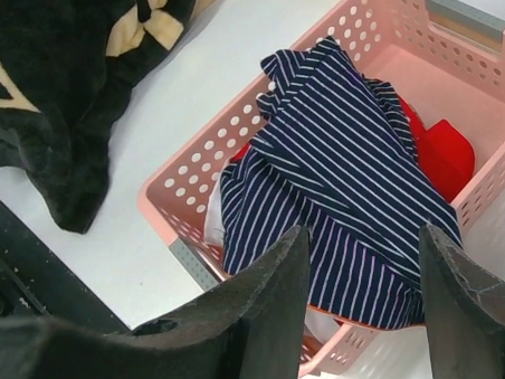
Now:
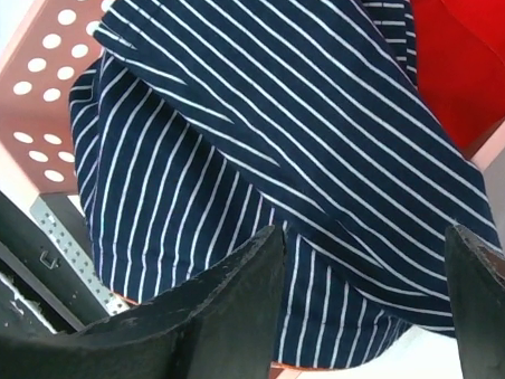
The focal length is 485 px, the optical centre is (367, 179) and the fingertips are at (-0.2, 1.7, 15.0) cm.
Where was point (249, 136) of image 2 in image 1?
[331, 191]
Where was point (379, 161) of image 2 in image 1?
[403, 201]
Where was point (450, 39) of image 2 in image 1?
[436, 162]
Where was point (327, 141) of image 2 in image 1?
[377, 193]
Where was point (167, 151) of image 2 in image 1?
[280, 202]
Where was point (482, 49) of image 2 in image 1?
[453, 169]
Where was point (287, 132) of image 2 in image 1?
[354, 189]
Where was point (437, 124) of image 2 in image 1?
[431, 184]
